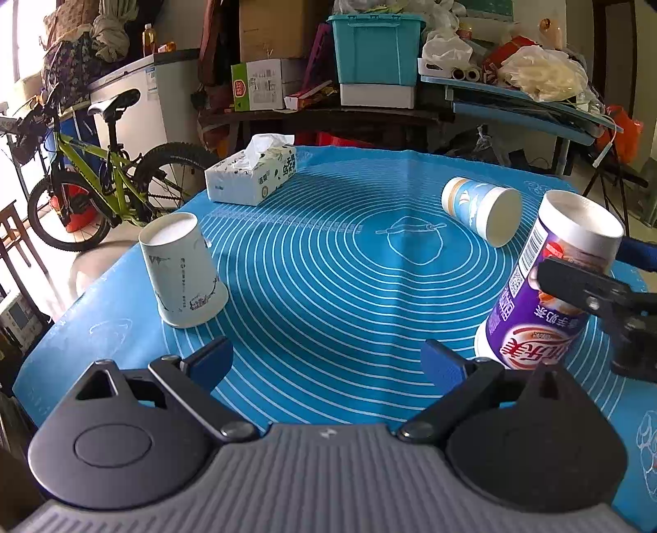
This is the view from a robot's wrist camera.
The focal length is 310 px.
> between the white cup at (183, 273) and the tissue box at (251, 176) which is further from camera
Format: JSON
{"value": "tissue box"}
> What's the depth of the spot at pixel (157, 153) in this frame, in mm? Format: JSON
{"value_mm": 699}
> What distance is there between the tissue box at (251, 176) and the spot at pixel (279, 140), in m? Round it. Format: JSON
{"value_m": 0.09}
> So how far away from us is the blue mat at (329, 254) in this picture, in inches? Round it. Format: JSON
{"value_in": 12}
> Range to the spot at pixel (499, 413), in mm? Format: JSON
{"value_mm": 60}
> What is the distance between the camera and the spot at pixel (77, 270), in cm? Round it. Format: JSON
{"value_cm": 111}
